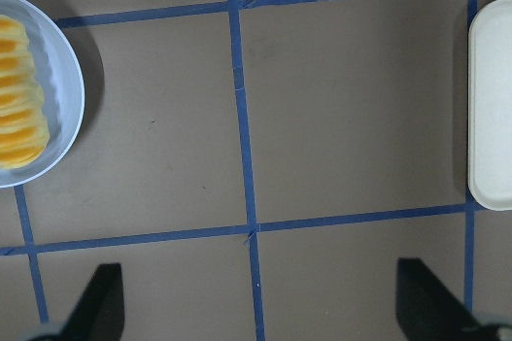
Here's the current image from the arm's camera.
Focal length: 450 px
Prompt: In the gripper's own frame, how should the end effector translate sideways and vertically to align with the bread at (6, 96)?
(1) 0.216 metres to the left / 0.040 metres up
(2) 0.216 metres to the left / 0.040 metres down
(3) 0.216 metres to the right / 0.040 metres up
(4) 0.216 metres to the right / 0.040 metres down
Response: (1)

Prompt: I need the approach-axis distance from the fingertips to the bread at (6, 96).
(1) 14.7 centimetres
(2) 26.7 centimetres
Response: (2)

